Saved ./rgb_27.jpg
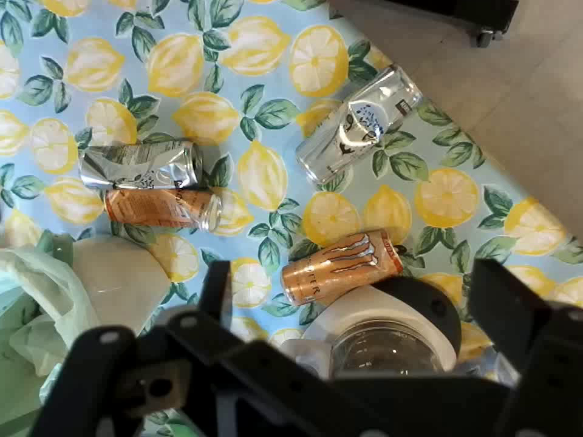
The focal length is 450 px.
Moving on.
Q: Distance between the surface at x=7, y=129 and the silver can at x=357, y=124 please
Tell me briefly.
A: approx 49.8 cm
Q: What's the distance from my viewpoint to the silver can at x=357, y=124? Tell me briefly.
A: I'd estimate 50.3 cm.
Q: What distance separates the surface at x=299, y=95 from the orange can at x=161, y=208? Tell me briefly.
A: Somewhere around 23.6 cm.
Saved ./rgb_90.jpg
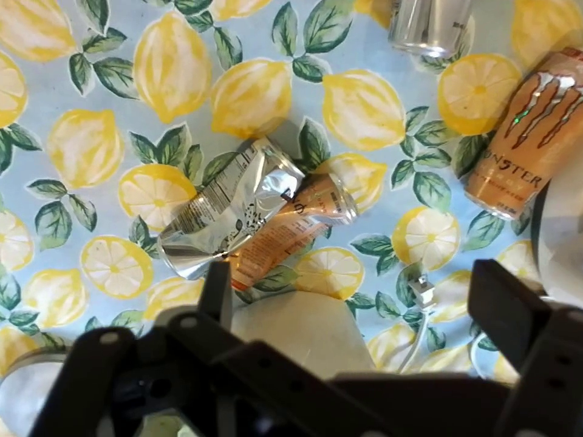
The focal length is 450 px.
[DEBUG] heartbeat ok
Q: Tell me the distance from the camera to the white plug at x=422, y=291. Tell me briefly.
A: Around 48.9 cm.
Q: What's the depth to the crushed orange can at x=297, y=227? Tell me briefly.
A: Approximately 43.0 cm.
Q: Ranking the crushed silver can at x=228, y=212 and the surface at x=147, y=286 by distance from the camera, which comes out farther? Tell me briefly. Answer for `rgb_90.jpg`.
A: The surface at x=147, y=286 is the more distant one.
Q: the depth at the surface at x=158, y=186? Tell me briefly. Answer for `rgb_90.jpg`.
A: The camera is 44.3 cm from the surface at x=158, y=186.
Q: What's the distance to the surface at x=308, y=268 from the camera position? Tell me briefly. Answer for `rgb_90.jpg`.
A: Approximately 49.6 cm.
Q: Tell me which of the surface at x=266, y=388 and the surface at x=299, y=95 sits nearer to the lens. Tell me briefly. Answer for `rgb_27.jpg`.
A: That's the surface at x=266, y=388.
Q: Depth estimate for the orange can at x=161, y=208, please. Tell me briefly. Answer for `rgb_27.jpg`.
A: It's roughly 59.7 cm from the lens.
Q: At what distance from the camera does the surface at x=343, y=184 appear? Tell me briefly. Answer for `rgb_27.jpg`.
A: I'd say 58.4 cm.
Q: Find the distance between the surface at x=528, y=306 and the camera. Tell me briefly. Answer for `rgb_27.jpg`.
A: 12.9 cm.
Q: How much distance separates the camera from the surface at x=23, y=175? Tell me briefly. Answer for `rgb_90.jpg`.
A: About 42.8 cm from the camera.
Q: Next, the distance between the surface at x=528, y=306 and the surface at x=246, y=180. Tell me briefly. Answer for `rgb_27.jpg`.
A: About 49.4 cm, straight-line.
